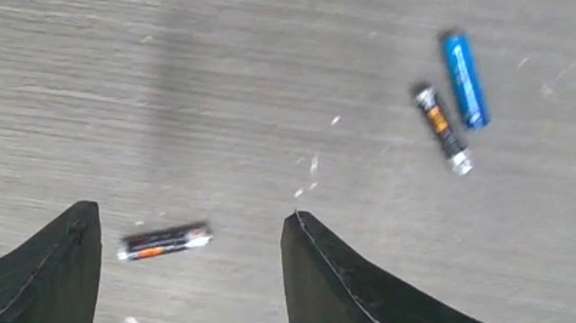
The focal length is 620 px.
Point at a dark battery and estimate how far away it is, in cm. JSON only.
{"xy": [428, 100], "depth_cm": 27.4}
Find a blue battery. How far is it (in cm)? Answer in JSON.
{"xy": [458, 52], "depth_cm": 26.9}
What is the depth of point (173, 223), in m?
0.29
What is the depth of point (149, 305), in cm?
30.2
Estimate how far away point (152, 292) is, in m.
0.30
